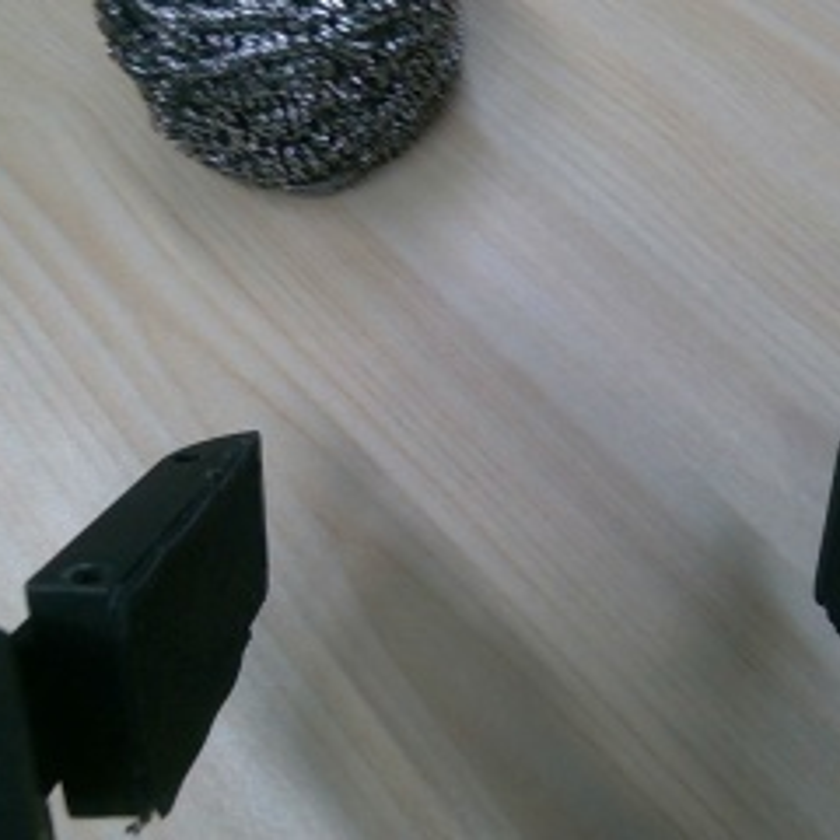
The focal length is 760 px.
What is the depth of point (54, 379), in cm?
13.1
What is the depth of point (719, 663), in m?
0.11
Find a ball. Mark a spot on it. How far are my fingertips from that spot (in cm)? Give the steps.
Where the fingertips would meet: at (527, 463), depth ~ 11.2 cm
Ball: at (278, 82), depth ~ 11.2 cm
Forward = object depth - fingertip depth = 11.2 - 11.2 = 0.0 cm
Right of the fingertips ~ -3.7 cm
Down from the fingertips ~ -5.6 cm
Total distance = sqrt(forward**2 + right**2 + down**2) = sqrt(0.0**2 + (-3.7)**2 + (-5.6)**2) = 6.7 cm
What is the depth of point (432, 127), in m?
0.14
